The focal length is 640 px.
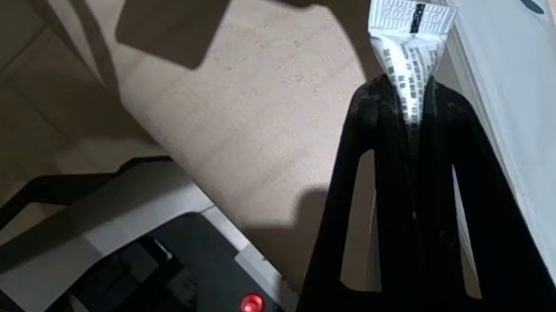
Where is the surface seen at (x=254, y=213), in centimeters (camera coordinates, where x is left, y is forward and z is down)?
(0.9, 25.9, 2.2)

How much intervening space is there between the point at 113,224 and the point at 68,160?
13.28 inches

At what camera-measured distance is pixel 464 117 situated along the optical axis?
0.344 feet

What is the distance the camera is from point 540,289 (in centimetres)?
7.9

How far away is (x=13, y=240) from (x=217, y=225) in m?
0.247

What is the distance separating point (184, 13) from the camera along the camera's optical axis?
264 mm

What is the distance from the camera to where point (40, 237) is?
2.644 feet

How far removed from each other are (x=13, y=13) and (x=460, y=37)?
1.132 m

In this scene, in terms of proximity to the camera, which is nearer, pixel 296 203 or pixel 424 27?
pixel 424 27

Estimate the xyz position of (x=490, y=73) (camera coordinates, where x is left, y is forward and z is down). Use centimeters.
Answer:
(-4.4, 12.9, -1.7)

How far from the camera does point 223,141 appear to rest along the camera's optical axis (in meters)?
0.259

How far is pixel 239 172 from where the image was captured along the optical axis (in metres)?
0.258

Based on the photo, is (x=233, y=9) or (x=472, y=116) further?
(x=233, y=9)

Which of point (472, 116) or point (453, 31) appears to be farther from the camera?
point (453, 31)

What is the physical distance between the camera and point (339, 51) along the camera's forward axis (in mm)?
253

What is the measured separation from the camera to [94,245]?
794mm

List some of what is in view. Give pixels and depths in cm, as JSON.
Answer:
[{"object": "small white sachet", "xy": [408, 44], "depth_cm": 11.0}]

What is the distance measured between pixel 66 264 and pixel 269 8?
2.011 feet
